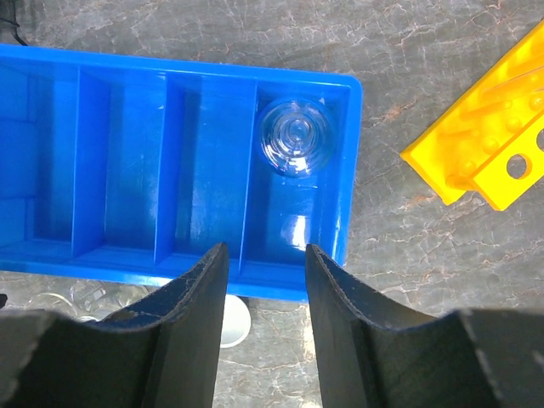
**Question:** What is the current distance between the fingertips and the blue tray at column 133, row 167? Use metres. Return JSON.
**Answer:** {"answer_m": 0.273}

